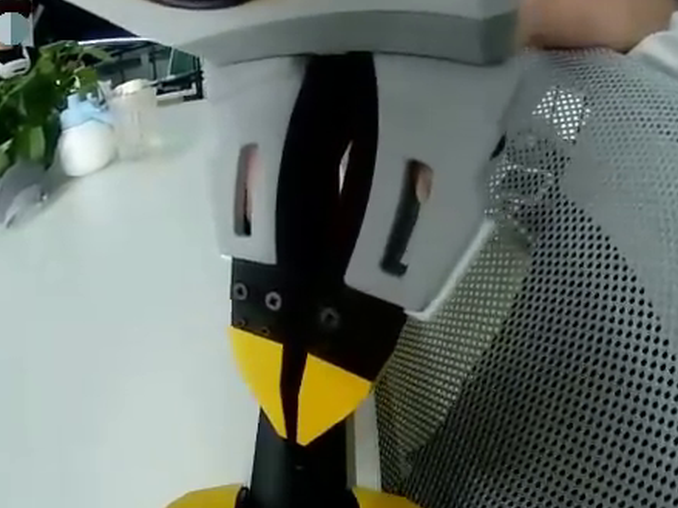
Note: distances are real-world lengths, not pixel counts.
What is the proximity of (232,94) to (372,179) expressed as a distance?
0.154ft

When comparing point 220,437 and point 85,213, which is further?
point 85,213

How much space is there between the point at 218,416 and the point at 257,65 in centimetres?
14.3

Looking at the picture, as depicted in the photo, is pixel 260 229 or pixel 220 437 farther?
pixel 220 437

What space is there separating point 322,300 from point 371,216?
0.030 meters

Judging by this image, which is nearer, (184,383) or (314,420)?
(314,420)

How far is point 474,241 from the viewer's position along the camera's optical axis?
73 mm

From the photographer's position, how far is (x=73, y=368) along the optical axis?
0.451ft

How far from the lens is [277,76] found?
76mm

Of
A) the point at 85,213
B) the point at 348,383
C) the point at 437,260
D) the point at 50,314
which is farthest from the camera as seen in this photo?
the point at 85,213

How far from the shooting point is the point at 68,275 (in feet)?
0.686

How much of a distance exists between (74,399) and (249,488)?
11.7 centimetres

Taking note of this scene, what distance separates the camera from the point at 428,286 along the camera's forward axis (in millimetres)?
80

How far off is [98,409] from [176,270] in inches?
4.67

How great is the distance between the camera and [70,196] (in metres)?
0.354

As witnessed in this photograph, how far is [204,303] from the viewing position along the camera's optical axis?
0.192 m

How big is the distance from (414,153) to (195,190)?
326 mm

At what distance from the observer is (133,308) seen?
0.602 ft

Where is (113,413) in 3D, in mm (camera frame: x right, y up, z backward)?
(-114, -76, -121)

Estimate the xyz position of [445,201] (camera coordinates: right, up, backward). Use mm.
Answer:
(25, 13, -72)

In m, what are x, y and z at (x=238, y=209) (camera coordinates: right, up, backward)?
(-0.031, 0.015, -0.098)

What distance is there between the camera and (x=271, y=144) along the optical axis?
0.282ft

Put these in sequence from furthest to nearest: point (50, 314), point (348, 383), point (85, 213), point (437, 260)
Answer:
point (85, 213) > point (50, 314) > point (348, 383) > point (437, 260)
